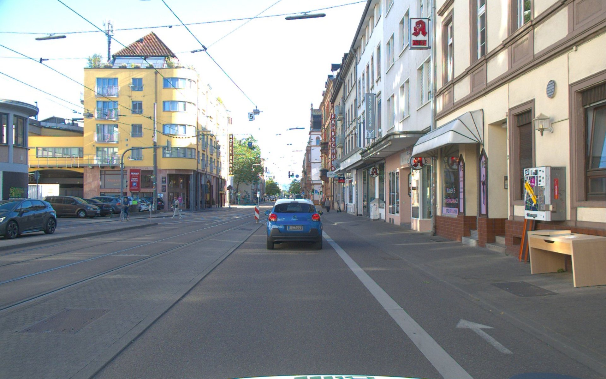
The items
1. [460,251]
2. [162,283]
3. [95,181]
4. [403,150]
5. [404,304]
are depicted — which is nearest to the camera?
[404,304]

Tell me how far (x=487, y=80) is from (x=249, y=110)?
47.7ft

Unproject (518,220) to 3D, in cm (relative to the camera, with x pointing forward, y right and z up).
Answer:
(1200, 495, -77)

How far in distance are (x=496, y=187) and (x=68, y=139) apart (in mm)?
61413

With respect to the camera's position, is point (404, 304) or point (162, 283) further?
point (162, 283)

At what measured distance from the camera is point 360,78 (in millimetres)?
40082

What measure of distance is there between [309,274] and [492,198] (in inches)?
246

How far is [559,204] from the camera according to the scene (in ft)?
32.5

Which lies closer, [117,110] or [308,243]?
[308,243]

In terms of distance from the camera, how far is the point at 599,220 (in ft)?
29.5

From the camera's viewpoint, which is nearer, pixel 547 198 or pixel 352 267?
pixel 547 198

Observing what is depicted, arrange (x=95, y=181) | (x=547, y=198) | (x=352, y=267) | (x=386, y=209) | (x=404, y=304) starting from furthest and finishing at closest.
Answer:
1. (x=95, y=181)
2. (x=386, y=209)
3. (x=352, y=267)
4. (x=547, y=198)
5. (x=404, y=304)

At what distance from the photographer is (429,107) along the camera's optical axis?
1998 cm

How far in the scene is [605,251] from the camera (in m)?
8.33

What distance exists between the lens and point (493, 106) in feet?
44.7

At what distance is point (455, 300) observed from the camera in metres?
7.63

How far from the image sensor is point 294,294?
26.9 ft

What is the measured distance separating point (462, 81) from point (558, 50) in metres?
5.89

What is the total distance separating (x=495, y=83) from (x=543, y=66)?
2.35m

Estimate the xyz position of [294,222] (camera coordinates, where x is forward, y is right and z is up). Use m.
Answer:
(14.66, -0.40, -0.98)

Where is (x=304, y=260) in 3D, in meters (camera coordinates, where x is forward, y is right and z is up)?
(12.72, -0.10, -1.75)

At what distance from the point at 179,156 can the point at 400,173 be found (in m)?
43.2

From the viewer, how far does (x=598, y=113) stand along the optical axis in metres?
9.68
